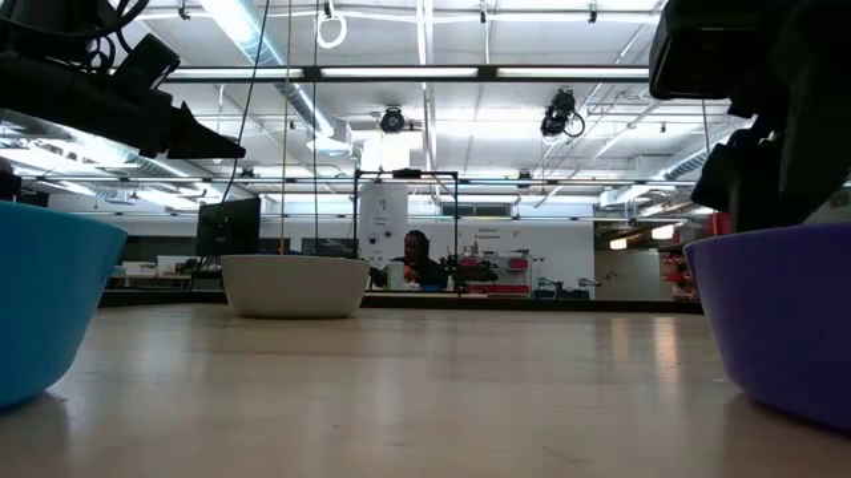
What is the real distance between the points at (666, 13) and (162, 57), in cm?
44.2
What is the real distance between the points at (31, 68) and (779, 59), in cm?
54.8
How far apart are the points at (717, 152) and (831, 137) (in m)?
0.081
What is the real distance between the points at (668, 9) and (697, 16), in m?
0.019
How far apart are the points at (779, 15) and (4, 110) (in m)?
0.597
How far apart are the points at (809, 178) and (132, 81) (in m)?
0.517
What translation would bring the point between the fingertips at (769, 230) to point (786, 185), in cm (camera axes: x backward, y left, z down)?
1.8, 0.8, -1.7
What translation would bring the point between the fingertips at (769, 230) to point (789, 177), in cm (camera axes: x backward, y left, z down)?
1.8, 0.7, -2.0
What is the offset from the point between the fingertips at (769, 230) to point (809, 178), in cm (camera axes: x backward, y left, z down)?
2.1, 0.2, -1.9
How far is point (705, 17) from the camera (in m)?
0.220
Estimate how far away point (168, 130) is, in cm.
41.6
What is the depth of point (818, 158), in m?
0.163
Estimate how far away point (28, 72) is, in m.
0.385
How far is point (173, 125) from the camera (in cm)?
41.6
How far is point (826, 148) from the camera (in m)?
0.163
